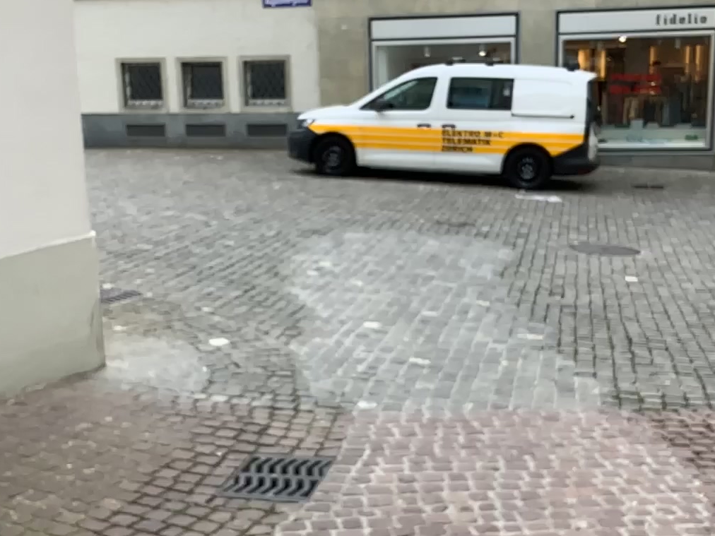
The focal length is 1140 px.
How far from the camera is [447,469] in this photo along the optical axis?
15.9 feet

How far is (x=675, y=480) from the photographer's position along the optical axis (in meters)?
4.78

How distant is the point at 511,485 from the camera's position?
4.65 m

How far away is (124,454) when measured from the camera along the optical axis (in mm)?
4943

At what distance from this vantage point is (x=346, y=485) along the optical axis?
15.2 feet
